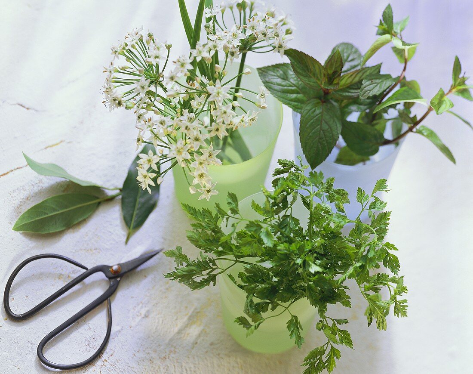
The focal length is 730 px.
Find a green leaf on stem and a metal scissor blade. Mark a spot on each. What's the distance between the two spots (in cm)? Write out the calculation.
Green leaf on stem: pixel (136, 198), depth ≈ 74.3 cm
Metal scissor blade: pixel (132, 264), depth ≈ 70.4 cm
Gap across the image ≈ 6.2 cm
Depth gap = 74.3 − 70.4 = 3.9 cm
Total distance = √(gap across the image² + depth gap²) = √(6.2² + 3.9²) = 7.3 cm
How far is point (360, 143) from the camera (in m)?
0.698
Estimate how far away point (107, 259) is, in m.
0.719
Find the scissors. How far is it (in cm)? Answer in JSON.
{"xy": [112, 287], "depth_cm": 69.6}
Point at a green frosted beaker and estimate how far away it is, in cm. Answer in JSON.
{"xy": [237, 298], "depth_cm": 61.8}
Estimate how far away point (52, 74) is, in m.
0.806
